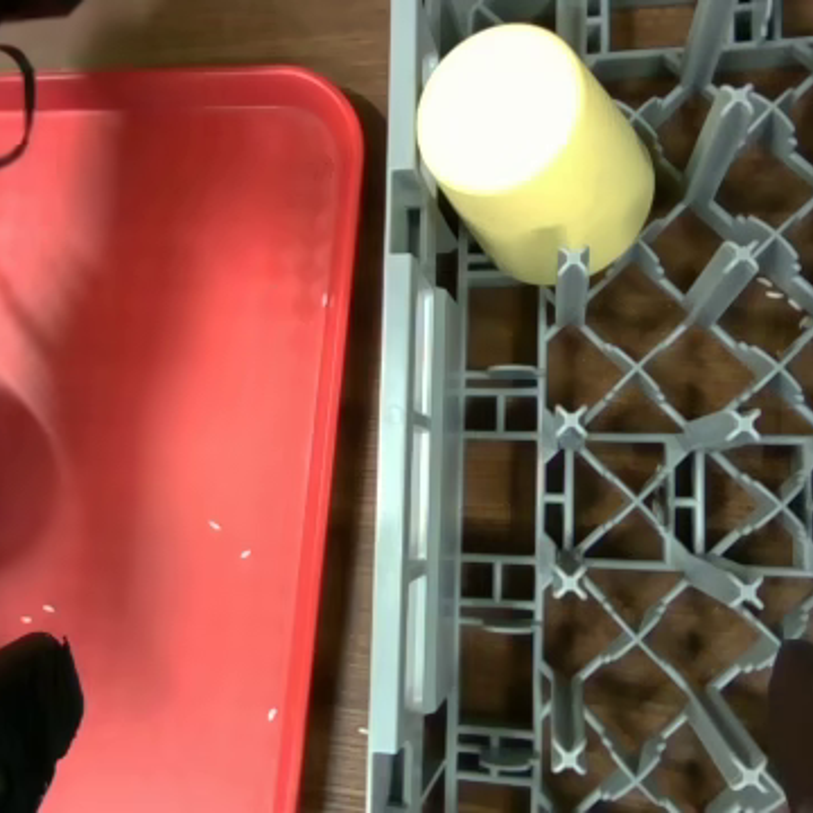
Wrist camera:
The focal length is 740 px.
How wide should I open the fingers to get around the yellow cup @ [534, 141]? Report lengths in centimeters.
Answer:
6.2 centimeters
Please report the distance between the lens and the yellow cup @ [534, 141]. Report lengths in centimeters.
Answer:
23.3 centimeters
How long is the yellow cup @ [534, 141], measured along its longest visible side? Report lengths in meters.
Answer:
0.100 meters
